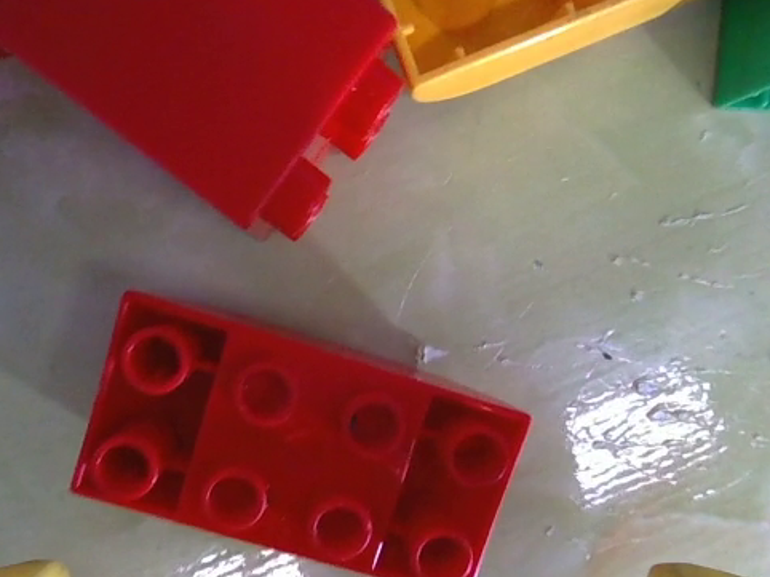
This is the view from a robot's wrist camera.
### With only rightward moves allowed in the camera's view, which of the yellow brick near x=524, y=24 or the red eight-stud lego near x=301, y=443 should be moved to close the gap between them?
the red eight-stud lego

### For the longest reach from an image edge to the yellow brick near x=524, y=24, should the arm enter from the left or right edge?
left

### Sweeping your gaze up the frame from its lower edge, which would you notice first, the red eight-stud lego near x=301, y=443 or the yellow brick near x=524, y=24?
the red eight-stud lego

